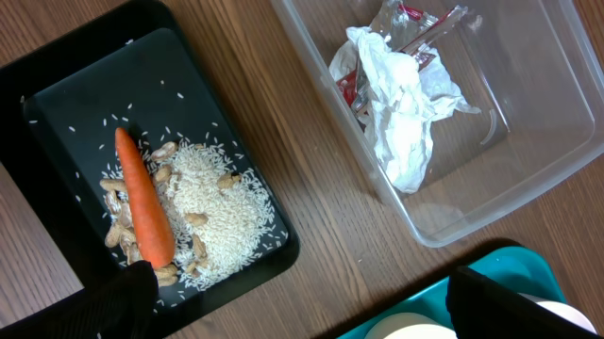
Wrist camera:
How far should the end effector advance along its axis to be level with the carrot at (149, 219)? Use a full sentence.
Looking down the gripper's axis, the fingertips are behind the carrot at (149, 219) by 0.16 m.
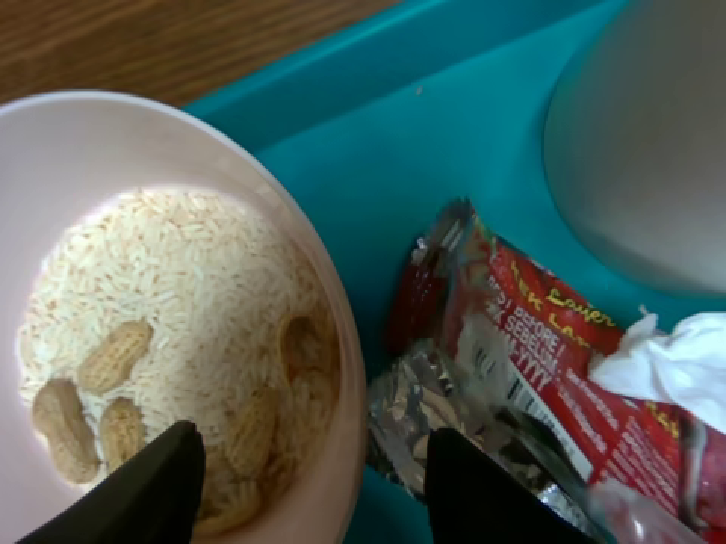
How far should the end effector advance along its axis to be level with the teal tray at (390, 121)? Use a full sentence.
Looking down the gripper's axis, the fingertips are behind the teal tray at (390, 121) by 0.06 m.
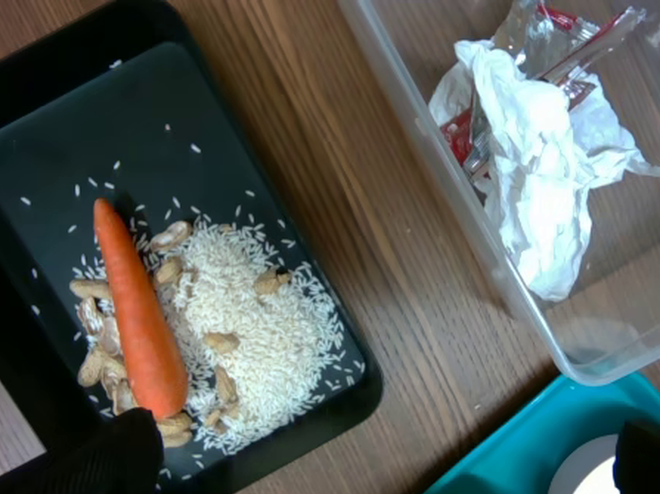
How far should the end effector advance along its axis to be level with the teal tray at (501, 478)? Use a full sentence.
Looking down the gripper's axis, the fingertips are behind the teal tray at (501, 478) by 0.16 m.
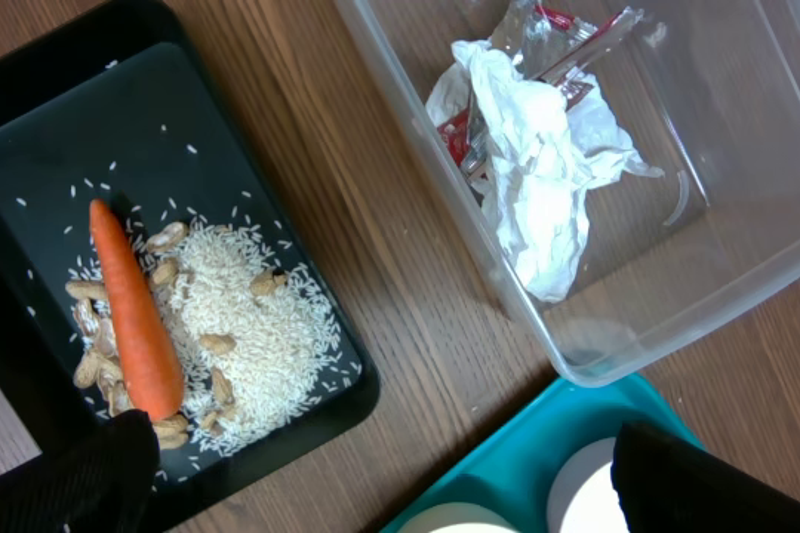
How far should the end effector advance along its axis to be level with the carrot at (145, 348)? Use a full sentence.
Looking down the gripper's axis, the fingertips are behind the carrot at (145, 348) by 0.16 m.
